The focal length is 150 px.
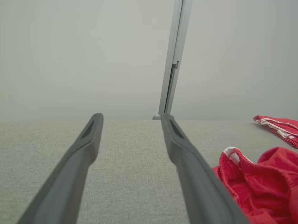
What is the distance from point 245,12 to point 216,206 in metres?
0.808

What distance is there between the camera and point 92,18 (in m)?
0.534

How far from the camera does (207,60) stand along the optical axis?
0.686m

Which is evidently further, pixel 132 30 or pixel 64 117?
pixel 64 117

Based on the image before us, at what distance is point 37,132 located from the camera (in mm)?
343

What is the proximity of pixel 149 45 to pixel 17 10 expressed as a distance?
50.0 cm

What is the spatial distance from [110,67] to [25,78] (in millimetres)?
357

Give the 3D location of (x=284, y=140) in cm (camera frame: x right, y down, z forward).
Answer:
(35.1, 7.4, 41.3)

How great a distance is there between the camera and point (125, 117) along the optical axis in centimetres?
73.9

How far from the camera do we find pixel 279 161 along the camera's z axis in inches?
8.91

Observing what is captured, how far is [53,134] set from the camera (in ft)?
1.114

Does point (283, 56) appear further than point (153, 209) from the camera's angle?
Yes

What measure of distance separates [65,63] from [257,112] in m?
0.985

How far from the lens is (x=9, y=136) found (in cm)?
31.8

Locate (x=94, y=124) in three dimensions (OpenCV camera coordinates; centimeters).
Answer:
(-3.3, 0.8, 9.1)

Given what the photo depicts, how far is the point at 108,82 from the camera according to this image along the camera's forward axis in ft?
2.130

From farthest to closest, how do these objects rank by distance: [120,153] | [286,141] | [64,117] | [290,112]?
[290,112]
[64,117]
[286,141]
[120,153]

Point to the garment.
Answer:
(273, 180)
